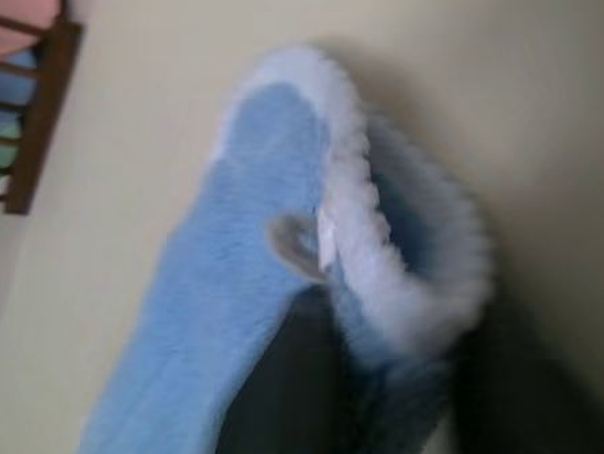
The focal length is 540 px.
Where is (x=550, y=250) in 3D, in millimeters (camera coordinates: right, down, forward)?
(37, 3, 77)

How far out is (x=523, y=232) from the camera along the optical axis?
0.264ft

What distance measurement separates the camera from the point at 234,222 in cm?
12.9

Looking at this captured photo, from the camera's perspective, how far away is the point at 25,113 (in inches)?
16.74

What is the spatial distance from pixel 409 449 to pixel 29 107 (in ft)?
1.382

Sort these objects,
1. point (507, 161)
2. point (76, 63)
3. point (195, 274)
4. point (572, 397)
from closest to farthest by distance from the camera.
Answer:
point (572, 397) < point (507, 161) < point (195, 274) < point (76, 63)

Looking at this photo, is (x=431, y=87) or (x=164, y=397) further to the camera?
(x=164, y=397)

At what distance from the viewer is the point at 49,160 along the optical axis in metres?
0.402

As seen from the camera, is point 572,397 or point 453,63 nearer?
point 572,397

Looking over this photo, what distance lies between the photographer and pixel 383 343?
65mm

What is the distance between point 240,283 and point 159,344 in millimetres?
52

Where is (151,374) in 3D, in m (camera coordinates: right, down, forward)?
(-0.046, 0.045, 0.165)

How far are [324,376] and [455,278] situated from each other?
23 mm

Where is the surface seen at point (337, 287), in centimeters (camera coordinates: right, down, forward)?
(0.5, 0.9, 7.6)

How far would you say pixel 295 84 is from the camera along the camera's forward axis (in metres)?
0.120

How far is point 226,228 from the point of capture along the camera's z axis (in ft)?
0.433

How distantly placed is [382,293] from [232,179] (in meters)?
0.074

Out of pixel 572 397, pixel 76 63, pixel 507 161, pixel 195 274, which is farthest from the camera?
pixel 76 63

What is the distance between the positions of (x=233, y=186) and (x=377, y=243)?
0.068 meters

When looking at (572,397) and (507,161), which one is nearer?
(572,397)

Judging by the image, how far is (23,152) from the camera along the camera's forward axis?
1.428ft

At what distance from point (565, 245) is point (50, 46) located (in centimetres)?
38.9

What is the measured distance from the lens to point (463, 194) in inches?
3.38
